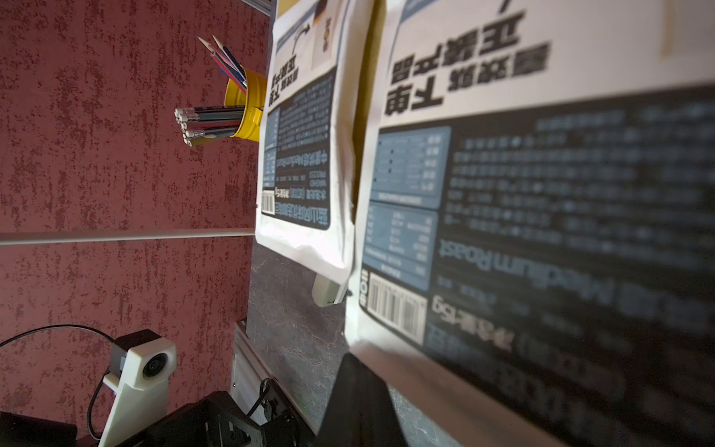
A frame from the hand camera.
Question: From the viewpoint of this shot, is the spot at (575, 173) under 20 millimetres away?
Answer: no

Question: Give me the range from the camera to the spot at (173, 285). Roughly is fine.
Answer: 571 millimetres

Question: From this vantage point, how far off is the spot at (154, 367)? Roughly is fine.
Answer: 238 millimetres

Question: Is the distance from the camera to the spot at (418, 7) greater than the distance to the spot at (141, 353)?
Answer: no

